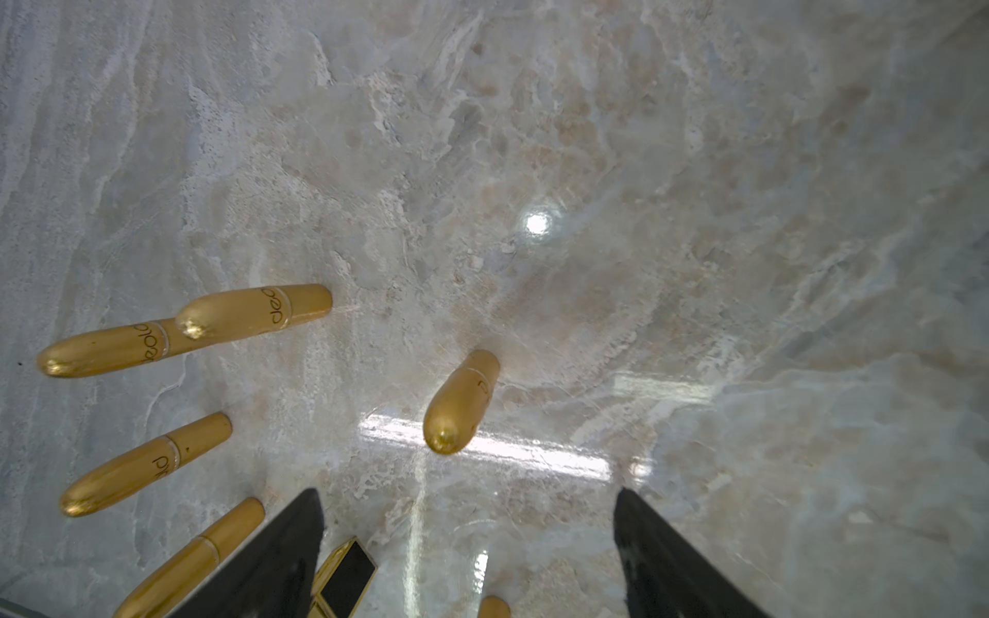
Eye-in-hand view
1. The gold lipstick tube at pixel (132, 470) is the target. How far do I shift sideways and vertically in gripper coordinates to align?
Left by 16.5 cm; down by 5.1 cm.
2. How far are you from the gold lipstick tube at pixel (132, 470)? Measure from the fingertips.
18.1 cm.
